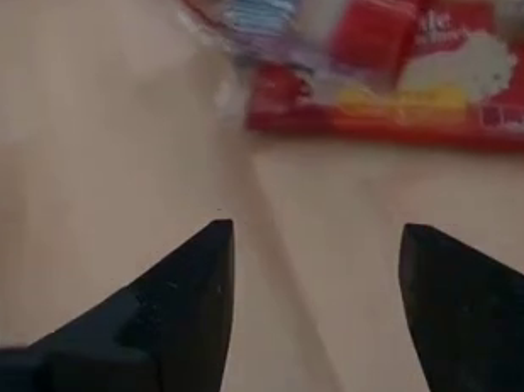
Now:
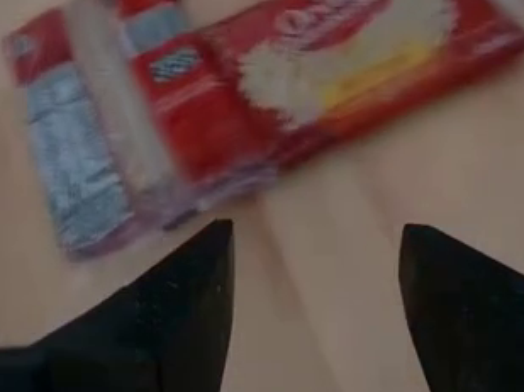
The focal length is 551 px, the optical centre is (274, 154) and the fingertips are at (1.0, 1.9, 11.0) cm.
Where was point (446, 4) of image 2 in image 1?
[504, 72]
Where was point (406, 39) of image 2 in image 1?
[448, 83]
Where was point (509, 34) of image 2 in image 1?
out of view
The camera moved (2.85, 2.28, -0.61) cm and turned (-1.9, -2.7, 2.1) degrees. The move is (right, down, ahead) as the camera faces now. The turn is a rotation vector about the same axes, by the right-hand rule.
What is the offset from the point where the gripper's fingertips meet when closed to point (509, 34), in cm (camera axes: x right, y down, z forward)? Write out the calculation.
Match in image 1: out of view, so can't triangulate
Depth ≈ 27.3 cm
Right of the camera = (x - centre x) × depth / focal length = (509 - 274) × 27.3 / 551 = 11.6 cm
Down from the camera = (y - centre y) × depth / focal length = (34 - 154) × 27.3 / 551 = -5.9 cm
Offset = (right, down, depth) - fingertips = (11.6, -5.9, 27.3) - (1.0, 1.9, 11.0) = (10.6, -7.8, 16.3) cm
Would the fingertips close on that exact spot? no
